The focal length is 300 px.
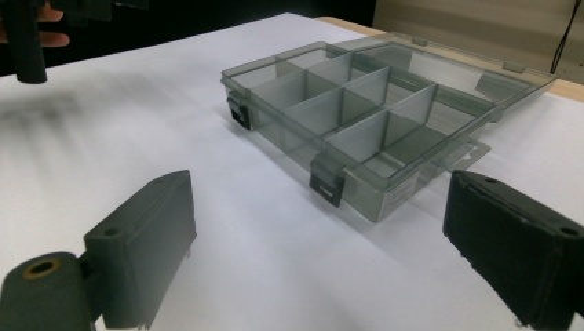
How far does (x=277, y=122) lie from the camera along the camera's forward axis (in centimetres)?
22.6

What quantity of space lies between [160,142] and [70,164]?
73mm

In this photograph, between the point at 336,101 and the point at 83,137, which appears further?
the point at 83,137

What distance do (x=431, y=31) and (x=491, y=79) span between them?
1.288m

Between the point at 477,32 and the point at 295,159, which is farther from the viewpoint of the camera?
the point at 477,32

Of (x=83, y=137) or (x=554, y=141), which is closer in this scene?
(x=554, y=141)

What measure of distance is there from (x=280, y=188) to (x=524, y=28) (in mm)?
1425

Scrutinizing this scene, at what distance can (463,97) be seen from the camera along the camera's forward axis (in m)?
0.235

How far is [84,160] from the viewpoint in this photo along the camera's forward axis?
25.2 centimetres

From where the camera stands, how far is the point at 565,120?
0.271m

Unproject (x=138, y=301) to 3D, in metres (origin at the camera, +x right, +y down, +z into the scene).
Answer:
(-0.033, 0.029, 0.064)

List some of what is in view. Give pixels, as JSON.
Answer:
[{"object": "box", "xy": [358, 115]}]

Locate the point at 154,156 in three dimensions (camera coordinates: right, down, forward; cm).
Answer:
(-11.5, -0.7, 25.3)

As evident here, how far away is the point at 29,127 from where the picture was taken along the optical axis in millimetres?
297

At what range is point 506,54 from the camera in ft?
4.075

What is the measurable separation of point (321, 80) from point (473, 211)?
20.9 cm

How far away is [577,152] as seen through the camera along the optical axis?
236 millimetres

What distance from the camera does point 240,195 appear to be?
214 millimetres
